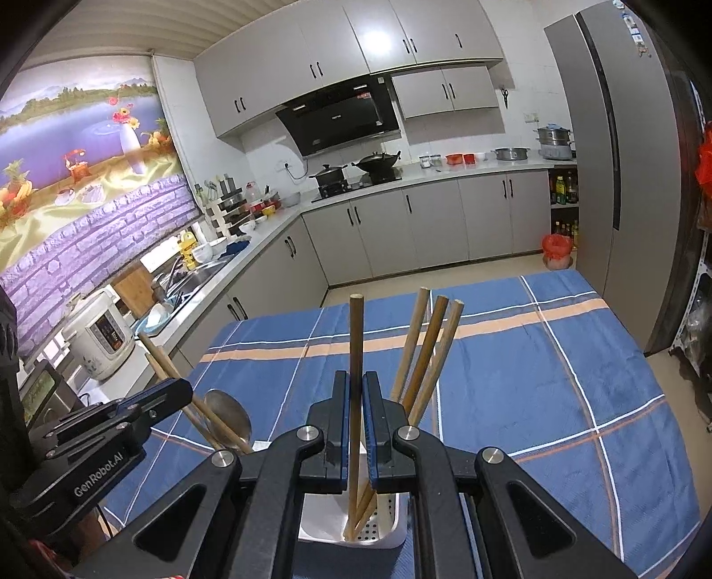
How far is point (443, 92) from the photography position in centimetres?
151.4

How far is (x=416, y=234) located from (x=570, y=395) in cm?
188.9

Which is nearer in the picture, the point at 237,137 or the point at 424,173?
the point at 424,173

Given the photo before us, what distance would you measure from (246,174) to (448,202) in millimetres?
1864

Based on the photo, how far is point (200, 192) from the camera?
65.52 inches

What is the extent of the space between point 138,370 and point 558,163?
9.011 ft

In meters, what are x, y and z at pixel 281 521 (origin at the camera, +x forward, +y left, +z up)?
(0.045, 0.015, -0.047)

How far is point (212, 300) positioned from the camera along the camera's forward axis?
3.317 ft

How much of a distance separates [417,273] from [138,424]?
2199 mm

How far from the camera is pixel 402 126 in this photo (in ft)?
6.40

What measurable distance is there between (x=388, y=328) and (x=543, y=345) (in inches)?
9.85

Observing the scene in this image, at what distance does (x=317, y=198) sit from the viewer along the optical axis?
2.11m

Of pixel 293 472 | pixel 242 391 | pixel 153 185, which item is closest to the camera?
pixel 293 472

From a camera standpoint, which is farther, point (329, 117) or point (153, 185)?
point (329, 117)

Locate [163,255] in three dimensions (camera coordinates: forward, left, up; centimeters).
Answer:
(136.4, 115.2, 32.3)

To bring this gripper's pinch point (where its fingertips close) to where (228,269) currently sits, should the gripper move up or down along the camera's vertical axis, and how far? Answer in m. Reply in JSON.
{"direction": "up", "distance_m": 0.217}

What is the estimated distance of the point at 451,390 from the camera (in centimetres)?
31.4

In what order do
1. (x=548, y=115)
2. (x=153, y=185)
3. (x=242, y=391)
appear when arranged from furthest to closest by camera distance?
(x=548, y=115) → (x=153, y=185) → (x=242, y=391)

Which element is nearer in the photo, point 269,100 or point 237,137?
point 269,100

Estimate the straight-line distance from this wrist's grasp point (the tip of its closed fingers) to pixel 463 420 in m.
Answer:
0.21

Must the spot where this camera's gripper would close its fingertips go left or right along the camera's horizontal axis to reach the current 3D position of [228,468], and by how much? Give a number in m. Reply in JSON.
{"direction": "left", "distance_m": 0.035}

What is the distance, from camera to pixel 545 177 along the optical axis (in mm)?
1507

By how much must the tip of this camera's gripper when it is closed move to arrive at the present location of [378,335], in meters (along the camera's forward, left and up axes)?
(0.317, -0.044, -0.008)

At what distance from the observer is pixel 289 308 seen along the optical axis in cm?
166.1

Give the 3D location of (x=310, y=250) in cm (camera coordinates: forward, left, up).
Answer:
(211.2, 32.0, 45.5)

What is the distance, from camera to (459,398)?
30.0 centimetres

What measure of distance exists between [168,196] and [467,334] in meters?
1.83
